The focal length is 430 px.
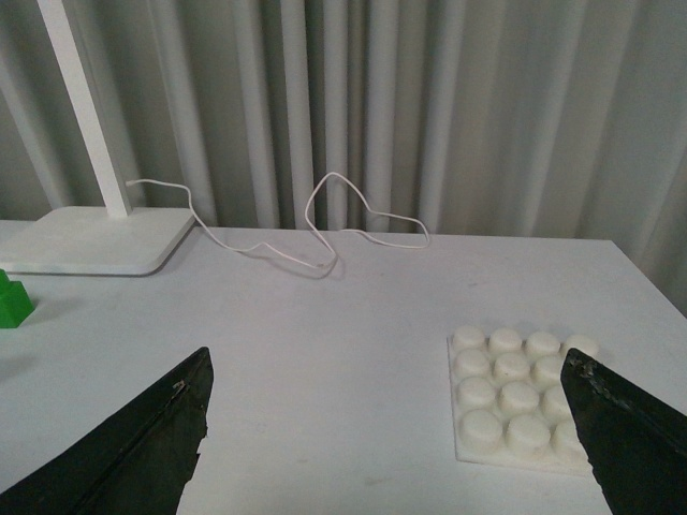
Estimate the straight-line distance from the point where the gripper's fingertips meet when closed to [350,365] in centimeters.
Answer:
28.2

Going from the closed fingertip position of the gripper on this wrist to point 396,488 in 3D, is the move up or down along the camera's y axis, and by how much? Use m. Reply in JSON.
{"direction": "down", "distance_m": 0.126}

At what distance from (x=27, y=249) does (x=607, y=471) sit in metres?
0.615

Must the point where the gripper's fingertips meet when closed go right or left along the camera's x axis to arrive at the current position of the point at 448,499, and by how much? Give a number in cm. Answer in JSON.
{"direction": "right", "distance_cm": 5.9}

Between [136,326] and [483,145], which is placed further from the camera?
[483,145]

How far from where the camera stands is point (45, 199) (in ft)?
2.178

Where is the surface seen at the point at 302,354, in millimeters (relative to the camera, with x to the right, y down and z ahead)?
(-37, 82, 383)

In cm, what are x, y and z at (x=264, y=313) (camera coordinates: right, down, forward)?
(-8.0, 5.2, 43.4)

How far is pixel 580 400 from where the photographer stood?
0.303ft

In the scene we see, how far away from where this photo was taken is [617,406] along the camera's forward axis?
81 millimetres

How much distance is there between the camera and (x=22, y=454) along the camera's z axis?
29.9 cm

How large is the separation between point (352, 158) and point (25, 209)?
53.6cm

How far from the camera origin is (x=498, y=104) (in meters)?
0.545

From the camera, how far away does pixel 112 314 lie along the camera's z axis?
43.2 cm

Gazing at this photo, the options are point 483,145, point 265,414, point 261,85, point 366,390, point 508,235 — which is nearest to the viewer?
point 265,414

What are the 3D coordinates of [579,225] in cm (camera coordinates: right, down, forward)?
(35.3, -5.5, 63.7)

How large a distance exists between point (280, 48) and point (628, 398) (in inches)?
21.43

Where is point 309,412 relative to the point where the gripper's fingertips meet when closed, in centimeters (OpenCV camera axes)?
(-3.4, 9.3, 22.9)

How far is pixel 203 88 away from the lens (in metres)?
0.559

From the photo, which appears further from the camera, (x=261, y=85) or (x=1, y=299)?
(x=261, y=85)

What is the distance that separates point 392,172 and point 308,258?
17.2 centimetres

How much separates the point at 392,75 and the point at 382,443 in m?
0.409

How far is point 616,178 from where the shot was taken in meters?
0.581

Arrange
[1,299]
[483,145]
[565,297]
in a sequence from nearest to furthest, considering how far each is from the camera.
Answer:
[1,299] → [565,297] → [483,145]

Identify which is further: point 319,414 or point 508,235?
point 508,235

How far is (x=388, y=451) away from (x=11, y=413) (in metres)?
0.290

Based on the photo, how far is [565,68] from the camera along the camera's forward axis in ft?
1.588
